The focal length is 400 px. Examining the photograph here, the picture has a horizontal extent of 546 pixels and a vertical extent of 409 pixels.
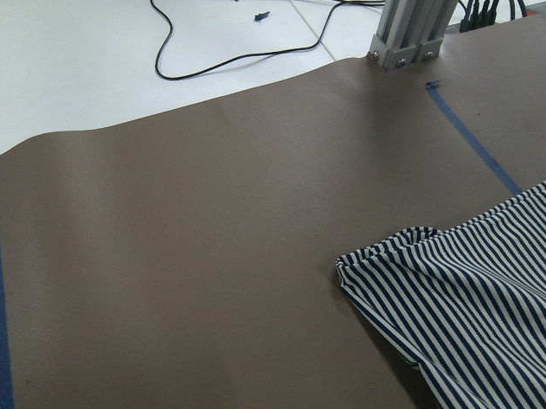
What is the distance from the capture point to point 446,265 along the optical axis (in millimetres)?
283

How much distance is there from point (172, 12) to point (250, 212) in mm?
460

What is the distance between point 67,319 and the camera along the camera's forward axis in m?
0.268

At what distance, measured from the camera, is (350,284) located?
28.1 centimetres

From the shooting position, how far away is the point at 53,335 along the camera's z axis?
26.2cm

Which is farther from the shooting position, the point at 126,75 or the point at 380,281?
the point at 126,75

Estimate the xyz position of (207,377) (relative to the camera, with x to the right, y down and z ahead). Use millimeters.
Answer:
(-41, 109, 252)

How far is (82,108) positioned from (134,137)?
0.697 ft

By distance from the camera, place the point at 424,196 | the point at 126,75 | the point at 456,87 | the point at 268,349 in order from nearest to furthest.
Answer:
the point at 268,349 → the point at 424,196 → the point at 456,87 → the point at 126,75

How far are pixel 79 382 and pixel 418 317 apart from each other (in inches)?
8.76

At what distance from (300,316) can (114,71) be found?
17.74 inches

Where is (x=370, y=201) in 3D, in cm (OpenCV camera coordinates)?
(8.0, -0.3, 32.8)

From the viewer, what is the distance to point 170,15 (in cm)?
62.7

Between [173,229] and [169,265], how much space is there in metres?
0.029

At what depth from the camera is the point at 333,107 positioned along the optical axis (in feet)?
1.254

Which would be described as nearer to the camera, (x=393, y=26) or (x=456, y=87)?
(x=393, y=26)

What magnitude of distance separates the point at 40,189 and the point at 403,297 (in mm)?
290

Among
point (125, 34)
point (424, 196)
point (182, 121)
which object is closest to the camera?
point (424, 196)

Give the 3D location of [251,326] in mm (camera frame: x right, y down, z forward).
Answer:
(-15, 82, 270)

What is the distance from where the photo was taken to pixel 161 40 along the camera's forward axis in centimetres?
59.5

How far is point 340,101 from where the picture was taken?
1.269ft

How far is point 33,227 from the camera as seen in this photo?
0.997 ft
